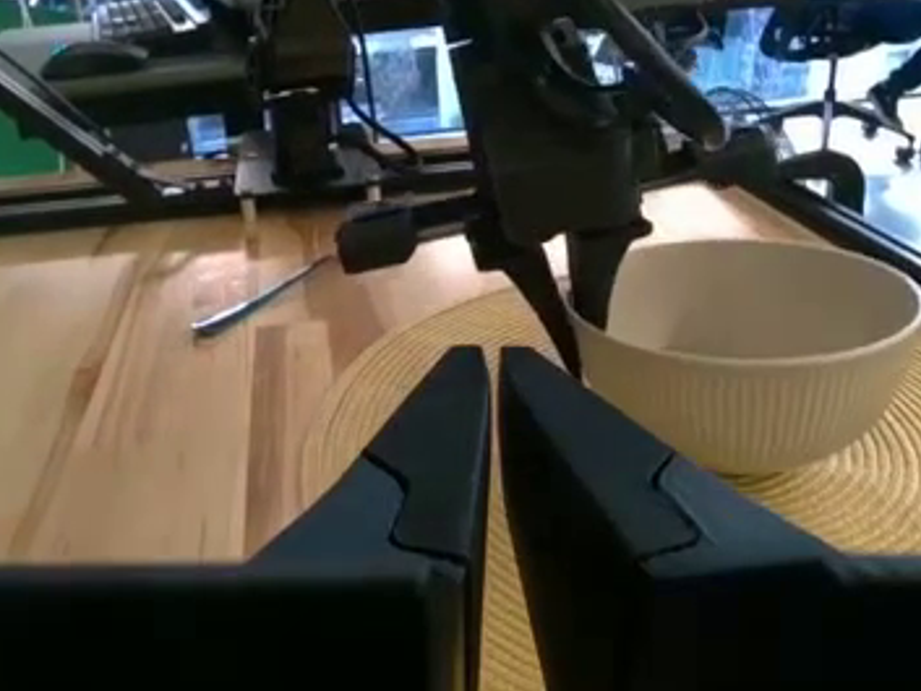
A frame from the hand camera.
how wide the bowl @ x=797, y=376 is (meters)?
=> Roughly 0.122 meters.
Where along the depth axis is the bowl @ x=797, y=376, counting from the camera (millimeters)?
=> Roughly 300 millimeters.
